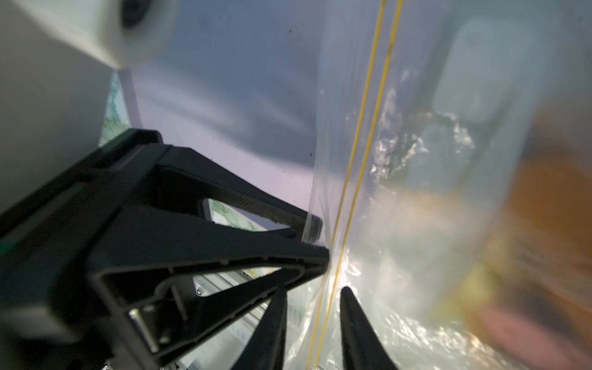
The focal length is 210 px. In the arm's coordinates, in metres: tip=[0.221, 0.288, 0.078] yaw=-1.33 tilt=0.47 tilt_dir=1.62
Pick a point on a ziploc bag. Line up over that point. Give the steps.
Ziploc bag: pixel (455, 111)
Spot straight below the gripper: (350, 222)
Gap right in the image ≈ 0.047 m
Gap up in the image ≈ 0.075 m
Image right, in the arm's axes = (cos(yaw), sin(yaw)) = (cos(-1.33), sin(-1.33)) = (0.238, -0.971)
Image up, in the arm's axes = (-sin(yaw), cos(yaw)) = (0.971, 0.238)
Move = gap right × image right + gap up × image up = 0.047 × (0.238, -0.971) + 0.075 × (0.971, 0.238) = (0.084, -0.028) m
New position = tip + move = (0.221, 0.288) + (0.084, -0.028) = (0.305, 0.260) m
Distance to move = √(0.084² + (-0.028)²) = 0.089 m
Lined up to begin with (within 0.02 m)? 0.089 ≥ 0.02, so no
